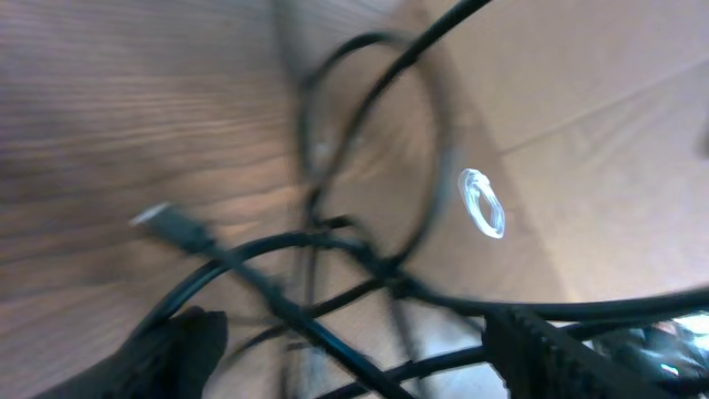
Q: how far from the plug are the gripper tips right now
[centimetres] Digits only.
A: 18.1
